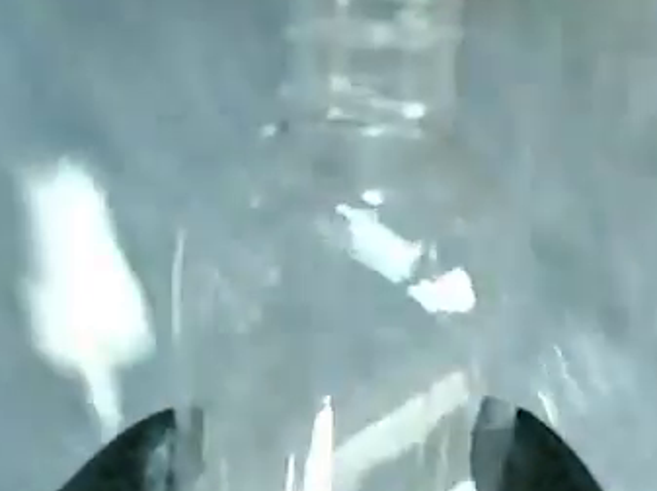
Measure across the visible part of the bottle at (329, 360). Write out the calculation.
Actual size ≈ 7.6 cm
Edges: (174, 360), (503, 360)
Apparent size = 503 − 174 = 329 px
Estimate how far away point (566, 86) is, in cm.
18.5
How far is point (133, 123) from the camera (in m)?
0.185
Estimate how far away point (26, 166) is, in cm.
18.8
